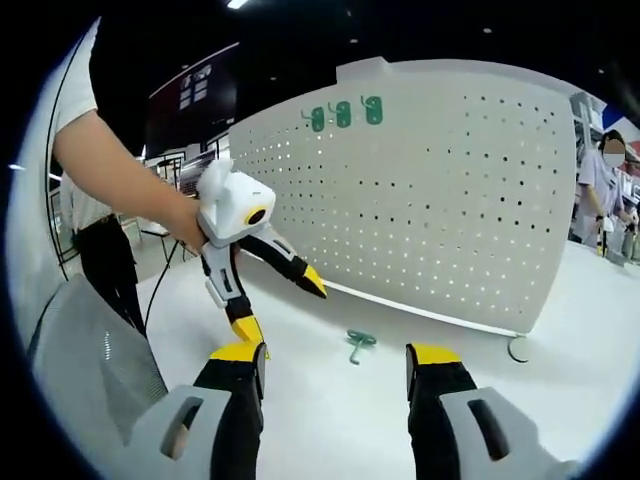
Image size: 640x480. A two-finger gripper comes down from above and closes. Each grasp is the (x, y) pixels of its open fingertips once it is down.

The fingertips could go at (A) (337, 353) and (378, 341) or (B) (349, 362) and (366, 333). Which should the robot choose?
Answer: B

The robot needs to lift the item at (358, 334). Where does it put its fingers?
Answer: [[340, 363], [371, 329]]

